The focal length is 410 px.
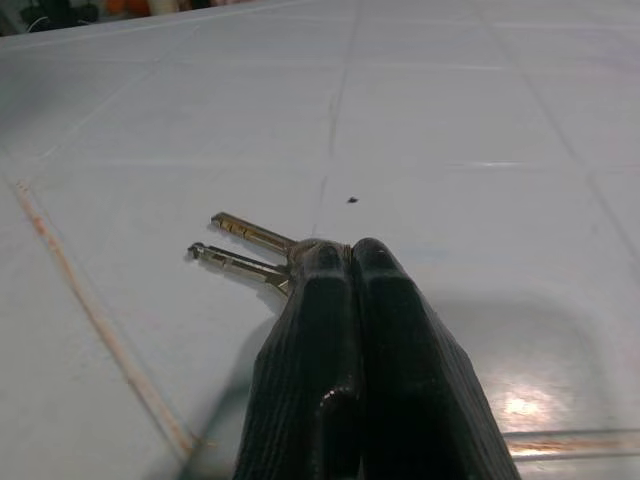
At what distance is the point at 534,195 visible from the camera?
0.504ft

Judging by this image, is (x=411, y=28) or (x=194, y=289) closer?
(x=194, y=289)

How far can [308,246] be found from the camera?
0.414 feet

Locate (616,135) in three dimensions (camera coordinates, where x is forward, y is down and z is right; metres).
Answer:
(0.192, -0.047, 0.142)

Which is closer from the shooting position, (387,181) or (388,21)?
(387,181)

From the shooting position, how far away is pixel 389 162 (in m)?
0.168

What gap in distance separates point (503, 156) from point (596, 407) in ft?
0.362

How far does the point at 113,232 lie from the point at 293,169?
6.9cm

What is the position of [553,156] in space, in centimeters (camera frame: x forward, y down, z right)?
(17.5, -3.4, 10.2)

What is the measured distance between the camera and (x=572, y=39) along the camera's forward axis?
30.6 centimetres

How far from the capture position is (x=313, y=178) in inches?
6.20

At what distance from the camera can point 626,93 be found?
0.230m

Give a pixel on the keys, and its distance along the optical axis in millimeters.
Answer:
[238,263], 122 millimeters

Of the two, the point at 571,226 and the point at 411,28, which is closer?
the point at 571,226

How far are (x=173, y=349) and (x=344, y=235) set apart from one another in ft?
0.203

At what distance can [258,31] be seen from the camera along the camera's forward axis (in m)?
0.294

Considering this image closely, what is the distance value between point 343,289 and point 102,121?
167 millimetres

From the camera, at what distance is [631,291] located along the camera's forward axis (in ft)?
0.392
